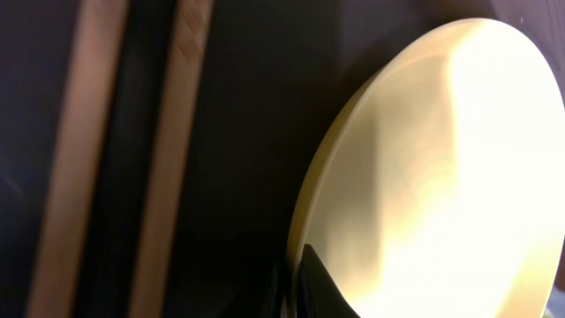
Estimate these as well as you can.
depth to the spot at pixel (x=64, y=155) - 0.064 m
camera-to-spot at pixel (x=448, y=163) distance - 0.143 m
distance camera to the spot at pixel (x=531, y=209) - 0.168 m
